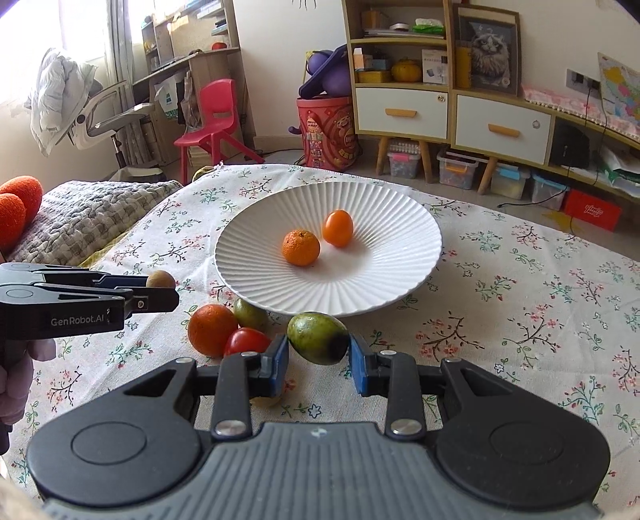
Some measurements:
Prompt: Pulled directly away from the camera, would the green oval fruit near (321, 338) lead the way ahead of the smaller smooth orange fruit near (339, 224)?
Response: no

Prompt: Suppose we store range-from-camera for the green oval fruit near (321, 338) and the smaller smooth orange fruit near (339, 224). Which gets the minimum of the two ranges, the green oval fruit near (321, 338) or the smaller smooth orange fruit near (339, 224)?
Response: the green oval fruit

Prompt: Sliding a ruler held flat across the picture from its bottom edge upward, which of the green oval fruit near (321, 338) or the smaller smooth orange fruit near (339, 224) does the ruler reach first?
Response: the green oval fruit

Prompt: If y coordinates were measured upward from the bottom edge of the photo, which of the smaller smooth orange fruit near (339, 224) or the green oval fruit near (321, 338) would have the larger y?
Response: the smaller smooth orange fruit

